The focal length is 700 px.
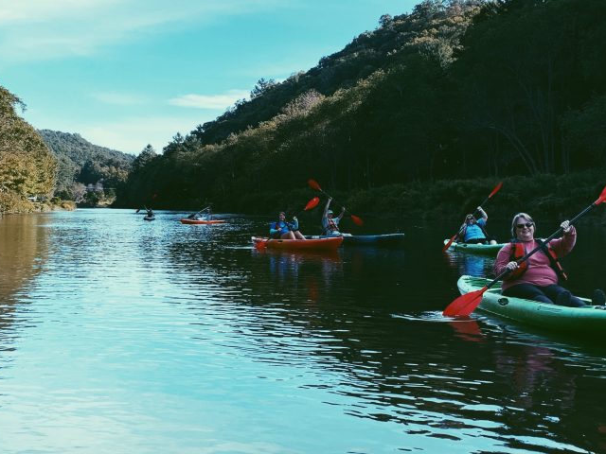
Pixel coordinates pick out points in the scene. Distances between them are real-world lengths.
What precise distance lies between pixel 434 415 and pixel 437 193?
49523mm

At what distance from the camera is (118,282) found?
16.3m

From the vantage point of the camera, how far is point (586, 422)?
619cm

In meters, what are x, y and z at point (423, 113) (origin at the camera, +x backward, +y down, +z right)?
(-60.57, -9.81, 10.47)

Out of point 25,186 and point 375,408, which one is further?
point 25,186

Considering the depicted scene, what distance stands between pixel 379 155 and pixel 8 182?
35.2 metres

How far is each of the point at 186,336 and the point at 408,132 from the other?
177ft

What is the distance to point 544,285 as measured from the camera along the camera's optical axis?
10901 millimetres

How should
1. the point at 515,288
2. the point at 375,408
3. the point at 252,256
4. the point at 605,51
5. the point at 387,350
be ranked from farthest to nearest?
the point at 605,51 → the point at 252,256 → the point at 515,288 → the point at 387,350 → the point at 375,408

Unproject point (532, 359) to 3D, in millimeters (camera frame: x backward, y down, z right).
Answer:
(-8676, 1651, 2849)

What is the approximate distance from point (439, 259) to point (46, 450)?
1786cm

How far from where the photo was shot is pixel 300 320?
11.5m

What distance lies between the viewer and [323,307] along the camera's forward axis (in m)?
12.8

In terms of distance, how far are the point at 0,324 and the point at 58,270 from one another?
8.23 metres

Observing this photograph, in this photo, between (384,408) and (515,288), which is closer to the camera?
(384,408)

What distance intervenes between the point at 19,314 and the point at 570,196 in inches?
1475

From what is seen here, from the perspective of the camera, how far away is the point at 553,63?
48902 millimetres

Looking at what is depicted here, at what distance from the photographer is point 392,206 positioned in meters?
61.4

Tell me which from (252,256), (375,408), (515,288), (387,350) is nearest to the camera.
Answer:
(375,408)

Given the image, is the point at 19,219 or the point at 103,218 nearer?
the point at 19,219

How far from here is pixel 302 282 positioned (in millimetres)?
16688

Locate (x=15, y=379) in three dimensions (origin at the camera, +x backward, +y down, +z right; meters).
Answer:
(-7.52, 1.65, -3.11)

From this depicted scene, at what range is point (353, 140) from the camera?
74.2m
